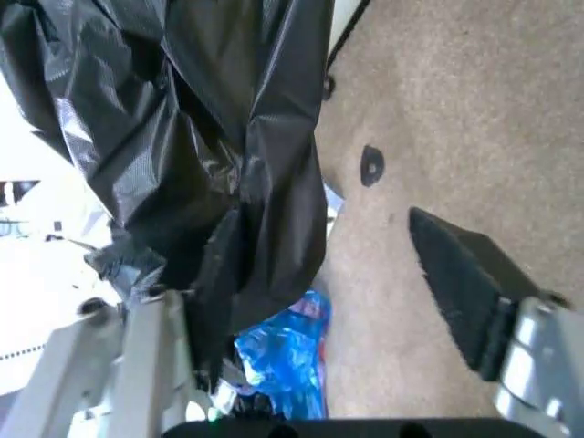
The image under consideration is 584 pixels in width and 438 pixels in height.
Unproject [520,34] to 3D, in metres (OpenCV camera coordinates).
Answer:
(0.310, -0.186, 0.387)

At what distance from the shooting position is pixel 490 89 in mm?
419

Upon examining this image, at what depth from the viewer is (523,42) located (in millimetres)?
384

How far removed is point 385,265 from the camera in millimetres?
593

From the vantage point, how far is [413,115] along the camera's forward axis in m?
0.52

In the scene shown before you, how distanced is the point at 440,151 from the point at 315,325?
41.7 cm

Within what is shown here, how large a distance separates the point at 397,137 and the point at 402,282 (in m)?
0.21

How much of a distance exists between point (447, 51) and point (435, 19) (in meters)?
0.05

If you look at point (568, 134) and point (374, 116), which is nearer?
point (568, 134)

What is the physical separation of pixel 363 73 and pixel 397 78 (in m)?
0.09

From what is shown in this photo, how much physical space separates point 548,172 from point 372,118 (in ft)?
0.98

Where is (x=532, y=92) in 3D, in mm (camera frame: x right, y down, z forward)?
(320, -125, 379)

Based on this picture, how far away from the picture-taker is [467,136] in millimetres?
449

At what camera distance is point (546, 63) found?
0.37m

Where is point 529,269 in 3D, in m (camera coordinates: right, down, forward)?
(0.325, 0.049, 0.390)

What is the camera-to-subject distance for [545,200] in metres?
0.37

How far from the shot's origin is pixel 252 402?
787mm

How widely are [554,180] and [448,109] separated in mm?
162

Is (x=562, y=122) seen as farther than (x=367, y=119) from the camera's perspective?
No

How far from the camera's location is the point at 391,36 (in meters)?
0.55

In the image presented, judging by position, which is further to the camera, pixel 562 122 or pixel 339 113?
pixel 339 113
